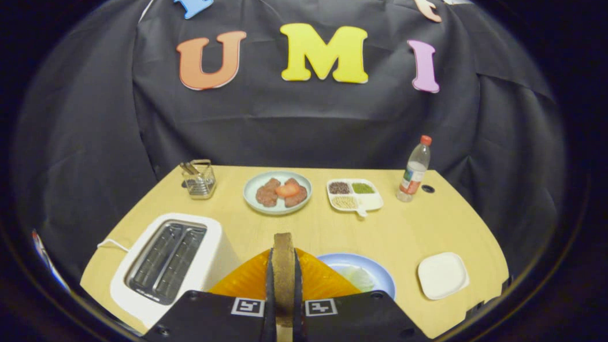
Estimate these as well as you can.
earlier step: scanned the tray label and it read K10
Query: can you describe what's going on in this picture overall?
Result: a gripper is reaching over a light wooden table set with a white toaster, some plates and dishes, a bottle and a small wire holder. one plate has reddish and brown food on it, and a divided dish holds small portions of different things. colorful letters hang on dark cloth at the back.
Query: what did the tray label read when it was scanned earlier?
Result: K10
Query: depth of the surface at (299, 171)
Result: Around 70.8cm.
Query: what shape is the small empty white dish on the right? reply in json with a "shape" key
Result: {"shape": "rounded square"}
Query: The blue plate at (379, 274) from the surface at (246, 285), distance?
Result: The distance is about 31.1cm.
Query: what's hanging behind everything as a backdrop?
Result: dark, wrinkled fabric
